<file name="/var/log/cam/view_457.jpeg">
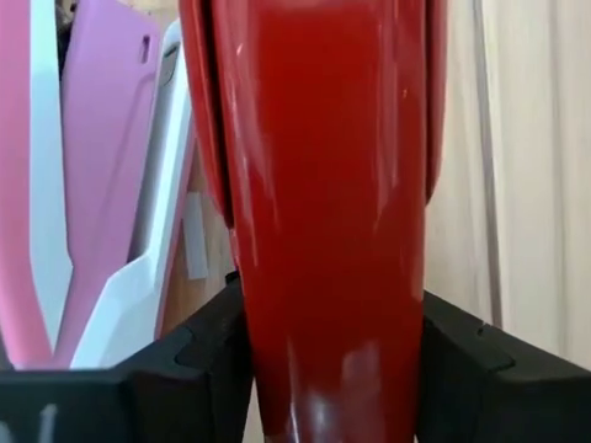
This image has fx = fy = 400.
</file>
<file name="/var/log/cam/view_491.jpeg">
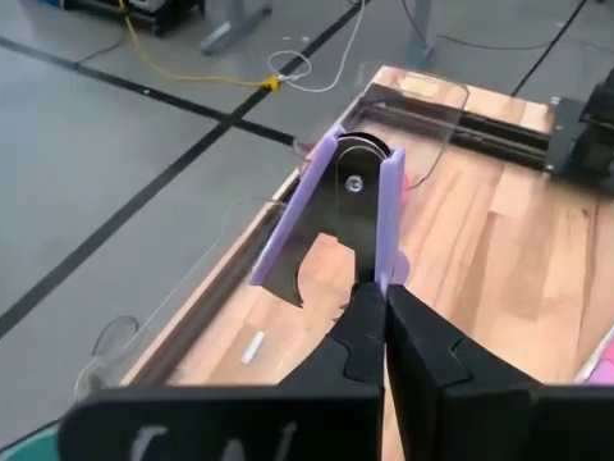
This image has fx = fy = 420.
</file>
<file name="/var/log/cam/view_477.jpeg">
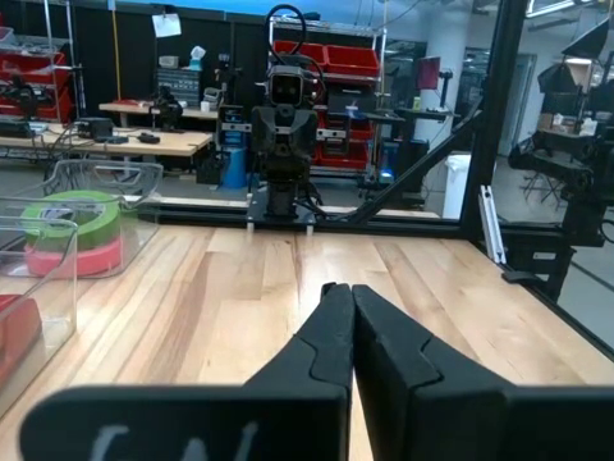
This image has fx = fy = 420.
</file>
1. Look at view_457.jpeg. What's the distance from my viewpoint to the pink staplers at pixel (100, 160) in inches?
5.5
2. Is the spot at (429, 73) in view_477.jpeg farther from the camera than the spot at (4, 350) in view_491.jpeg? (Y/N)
Y
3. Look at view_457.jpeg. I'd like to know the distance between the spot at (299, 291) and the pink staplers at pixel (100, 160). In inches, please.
4.1
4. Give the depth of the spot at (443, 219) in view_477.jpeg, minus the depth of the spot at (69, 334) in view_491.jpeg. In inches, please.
-23.4
